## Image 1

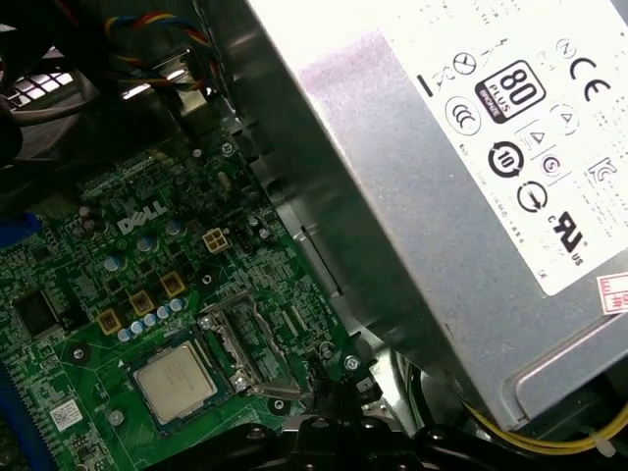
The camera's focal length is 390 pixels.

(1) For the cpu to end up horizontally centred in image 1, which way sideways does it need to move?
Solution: right
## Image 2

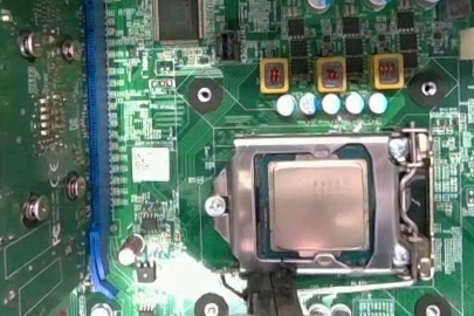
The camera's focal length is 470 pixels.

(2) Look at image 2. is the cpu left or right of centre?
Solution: right
